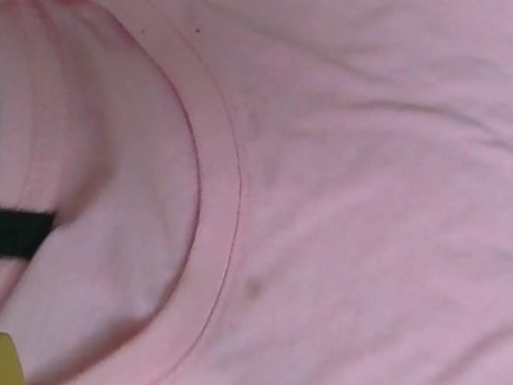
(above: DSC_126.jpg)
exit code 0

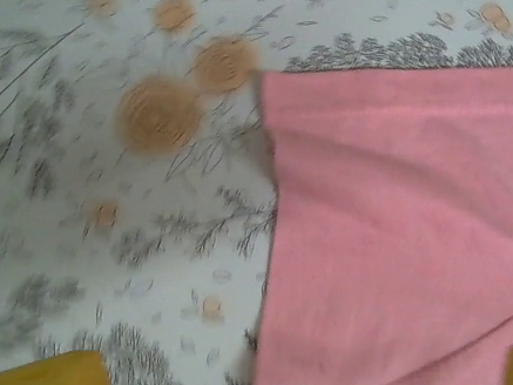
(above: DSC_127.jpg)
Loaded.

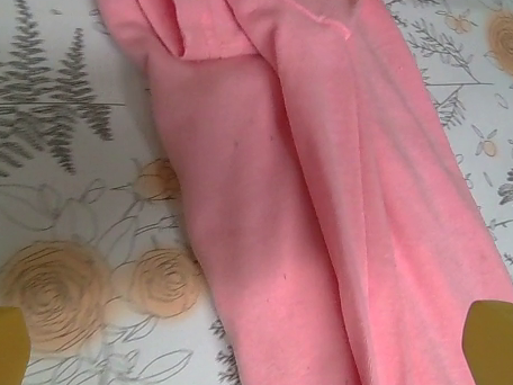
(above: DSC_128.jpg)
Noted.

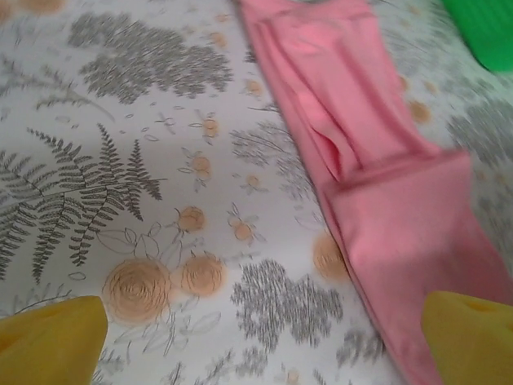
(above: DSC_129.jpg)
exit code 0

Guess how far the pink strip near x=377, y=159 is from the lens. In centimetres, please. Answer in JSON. {"value_cm": 28}
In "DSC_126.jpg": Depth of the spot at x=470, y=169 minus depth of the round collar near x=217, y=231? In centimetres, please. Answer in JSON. {"value_cm": 4}
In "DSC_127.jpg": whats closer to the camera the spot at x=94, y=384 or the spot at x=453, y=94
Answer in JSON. {"value": "spot at x=94, y=384"}
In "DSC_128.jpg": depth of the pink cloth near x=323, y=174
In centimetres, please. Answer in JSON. {"value_cm": 18}
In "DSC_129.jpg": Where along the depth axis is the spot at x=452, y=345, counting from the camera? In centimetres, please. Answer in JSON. {"value_cm": 8}
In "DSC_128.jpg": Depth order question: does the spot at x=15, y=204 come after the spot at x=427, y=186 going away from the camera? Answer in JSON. {"value": false}
